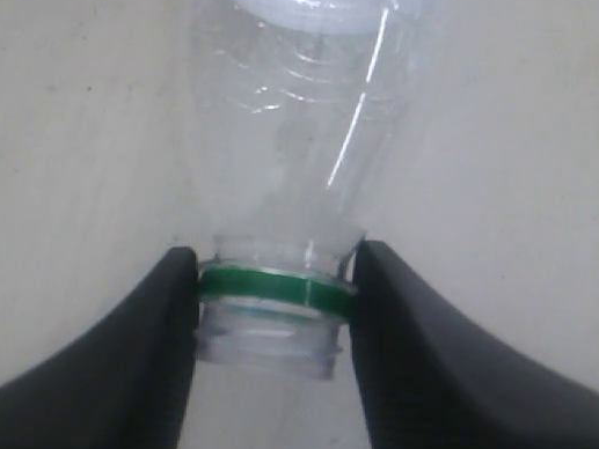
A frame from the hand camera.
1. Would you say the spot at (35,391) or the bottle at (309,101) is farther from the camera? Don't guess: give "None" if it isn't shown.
That would be the bottle at (309,101).
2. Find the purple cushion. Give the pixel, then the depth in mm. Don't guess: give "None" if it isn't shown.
None
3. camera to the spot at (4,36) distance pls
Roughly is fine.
Estimated at 190 millimeters.
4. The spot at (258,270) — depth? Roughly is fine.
Depth: 115 millimeters.
